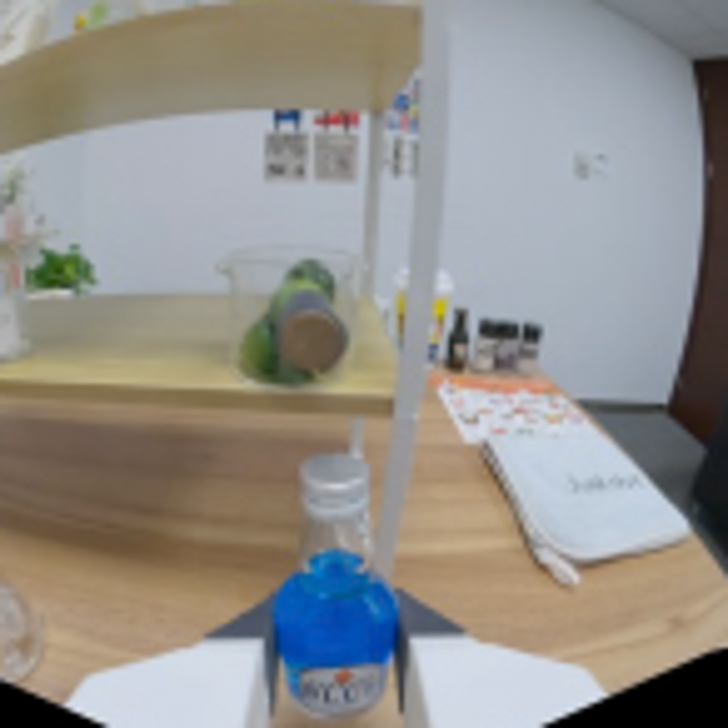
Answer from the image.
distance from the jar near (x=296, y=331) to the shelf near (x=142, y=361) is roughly 12.3 cm
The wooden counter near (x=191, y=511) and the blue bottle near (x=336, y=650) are 27.4 cm apart.
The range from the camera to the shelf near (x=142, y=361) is 20.4 cm.
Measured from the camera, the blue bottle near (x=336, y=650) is 9.2 cm away.
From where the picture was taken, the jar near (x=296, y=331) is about 12.4 cm away.
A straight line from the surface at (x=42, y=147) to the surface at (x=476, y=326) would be 221.4 cm long.
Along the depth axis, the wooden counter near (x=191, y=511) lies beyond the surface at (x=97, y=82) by 15.3 cm.
